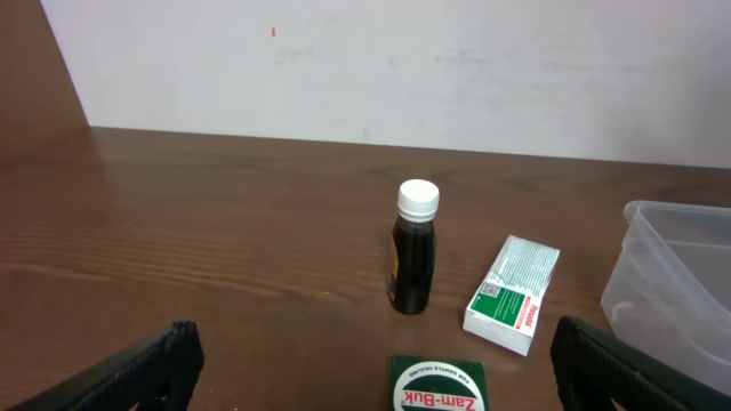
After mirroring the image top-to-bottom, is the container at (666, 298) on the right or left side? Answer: right
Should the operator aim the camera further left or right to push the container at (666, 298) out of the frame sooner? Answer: left
